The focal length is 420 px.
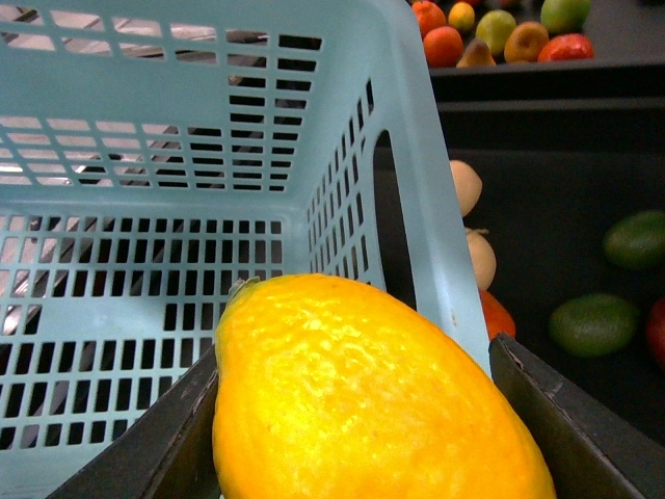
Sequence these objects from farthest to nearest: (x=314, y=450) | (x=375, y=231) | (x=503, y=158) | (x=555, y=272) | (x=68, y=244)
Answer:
1. (x=503, y=158)
2. (x=555, y=272)
3. (x=68, y=244)
4. (x=375, y=231)
5. (x=314, y=450)

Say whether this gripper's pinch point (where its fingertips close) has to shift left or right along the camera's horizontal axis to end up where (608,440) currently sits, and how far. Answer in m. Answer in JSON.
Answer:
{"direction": "right", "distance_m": 0.036}

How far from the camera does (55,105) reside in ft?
0.79

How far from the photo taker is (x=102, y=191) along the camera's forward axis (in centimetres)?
32.0

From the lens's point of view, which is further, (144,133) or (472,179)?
(472,179)

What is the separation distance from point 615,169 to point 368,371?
603 millimetres

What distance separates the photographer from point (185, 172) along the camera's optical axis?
30.6cm

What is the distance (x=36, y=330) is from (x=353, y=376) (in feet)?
1.03

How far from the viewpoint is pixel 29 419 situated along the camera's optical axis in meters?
0.27

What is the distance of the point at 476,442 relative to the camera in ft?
0.20

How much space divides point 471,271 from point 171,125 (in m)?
0.21

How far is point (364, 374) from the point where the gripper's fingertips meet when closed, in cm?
3.3

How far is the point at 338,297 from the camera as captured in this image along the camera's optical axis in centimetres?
7.9

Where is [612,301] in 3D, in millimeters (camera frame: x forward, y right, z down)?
(383, 262, 44)

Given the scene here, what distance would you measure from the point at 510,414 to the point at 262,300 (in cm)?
4.9

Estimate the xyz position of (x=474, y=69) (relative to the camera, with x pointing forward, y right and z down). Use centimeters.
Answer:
(65.5, 22.6, -29.6)

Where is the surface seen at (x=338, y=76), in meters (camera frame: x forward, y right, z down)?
(0.241, 0.003, -0.104)

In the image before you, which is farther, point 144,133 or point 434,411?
point 144,133

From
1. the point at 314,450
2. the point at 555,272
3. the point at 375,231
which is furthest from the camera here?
the point at 555,272

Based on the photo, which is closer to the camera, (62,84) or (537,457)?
(537,457)

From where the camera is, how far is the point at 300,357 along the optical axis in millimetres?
71

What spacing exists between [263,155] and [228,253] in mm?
96

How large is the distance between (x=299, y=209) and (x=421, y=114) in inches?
7.29

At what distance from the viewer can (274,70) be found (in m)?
0.23

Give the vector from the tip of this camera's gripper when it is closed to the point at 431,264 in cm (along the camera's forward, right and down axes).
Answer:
(5.2, 2.9, -1.9)

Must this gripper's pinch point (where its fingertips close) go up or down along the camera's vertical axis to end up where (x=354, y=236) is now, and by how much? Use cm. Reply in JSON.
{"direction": "up", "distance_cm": 3.3}

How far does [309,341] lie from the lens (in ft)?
0.24
